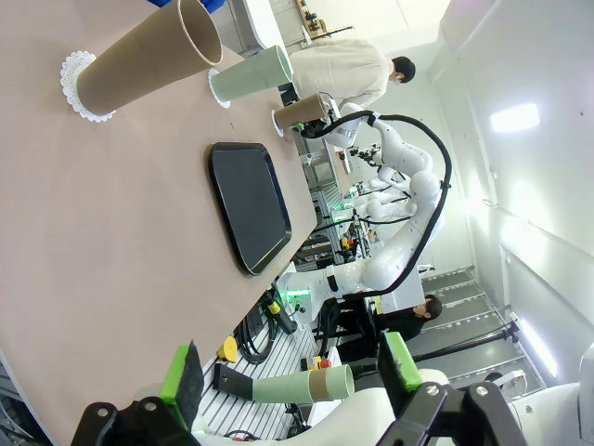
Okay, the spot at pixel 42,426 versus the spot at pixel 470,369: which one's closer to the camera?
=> the spot at pixel 42,426
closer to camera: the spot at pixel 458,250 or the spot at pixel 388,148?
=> That would be the spot at pixel 388,148.
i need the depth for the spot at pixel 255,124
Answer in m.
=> The camera is 0.9 m from the spot at pixel 255,124.
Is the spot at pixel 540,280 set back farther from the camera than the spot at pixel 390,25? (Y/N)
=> N
